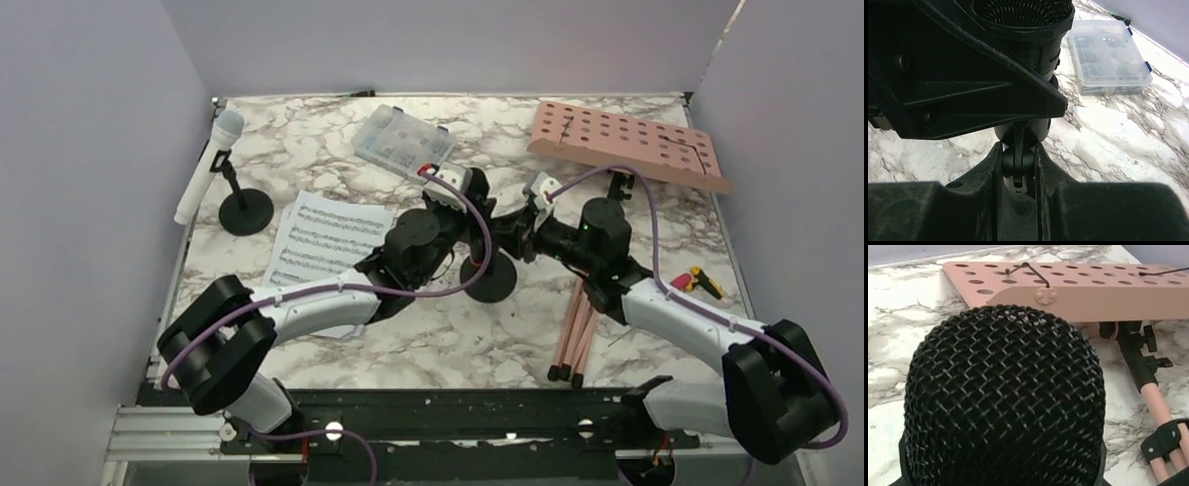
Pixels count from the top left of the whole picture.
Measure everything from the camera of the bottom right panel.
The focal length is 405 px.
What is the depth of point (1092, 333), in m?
0.55
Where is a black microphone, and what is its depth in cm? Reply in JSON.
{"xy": [1004, 420], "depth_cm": 8.4}
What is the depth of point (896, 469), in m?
0.37
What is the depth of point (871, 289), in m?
0.52
